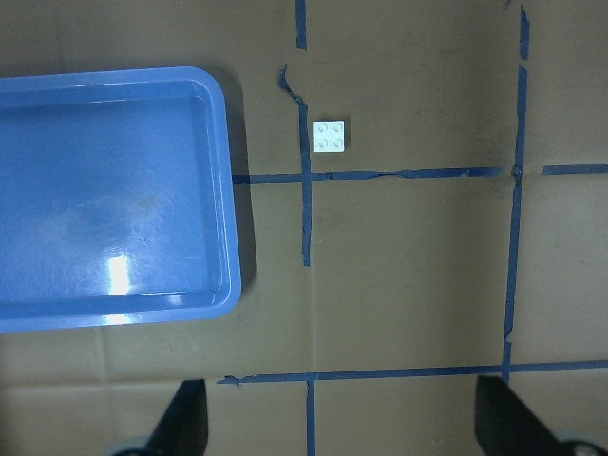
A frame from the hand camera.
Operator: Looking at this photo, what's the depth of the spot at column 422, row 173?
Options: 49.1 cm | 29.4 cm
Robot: 49.1 cm
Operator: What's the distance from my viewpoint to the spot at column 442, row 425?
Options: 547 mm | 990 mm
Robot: 547 mm
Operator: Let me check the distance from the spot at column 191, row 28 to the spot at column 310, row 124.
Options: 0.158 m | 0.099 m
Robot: 0.158 m
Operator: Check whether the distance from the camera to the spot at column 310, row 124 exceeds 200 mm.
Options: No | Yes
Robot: Yes
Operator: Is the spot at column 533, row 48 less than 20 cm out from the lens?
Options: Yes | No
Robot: No
